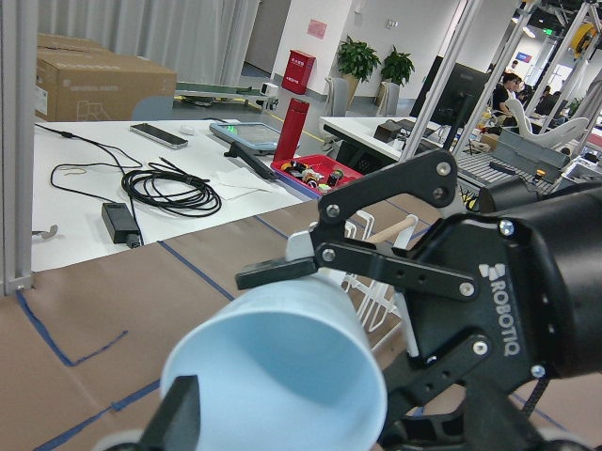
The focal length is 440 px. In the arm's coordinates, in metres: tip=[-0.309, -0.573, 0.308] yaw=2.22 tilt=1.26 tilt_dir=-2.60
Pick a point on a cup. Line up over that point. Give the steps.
Cup: pixel (292, 381)
Spot straight below the gripper: (314, 431)
Error right in the image ≈ -0.010 m
Error up in the image ≈ 0.021 m
Image right, in the arm's axes = (cos(yaw), sin(yaw)) = (cos(2.22), sin(2.22)) = (-0.605, 0.797)
Image up, in the arm's axes = (-sin(yaw), cos(yaw)) = (-0.797, -0.605)
Move = error right × image right + error up × image up = -0.010 × (-0.605, 0.797) + 0.021 × (-0.797, -0.605) = (-0.011, -0.021) m
New position = tip + move = (-0.309, -0.573) + (-0.011, -0.021) = (-0.320, -0.594) m
Distance to move = √((-0.011)² + (-0.021)²) = 0.024 m
Already lined up (within 0.02 m)? 0.024 ≥ 0.02, so no
